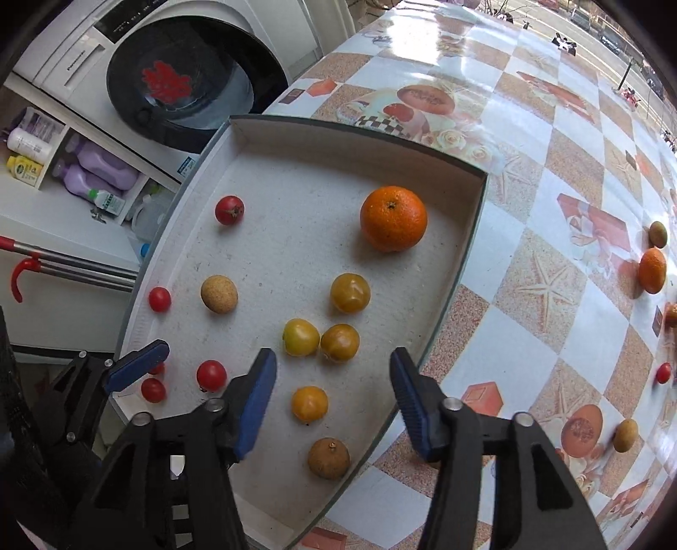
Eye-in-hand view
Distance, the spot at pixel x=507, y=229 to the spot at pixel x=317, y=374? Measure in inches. Estimated: 6.2 inches.
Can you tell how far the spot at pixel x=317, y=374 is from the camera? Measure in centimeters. 15.4 centimeters from the camera.
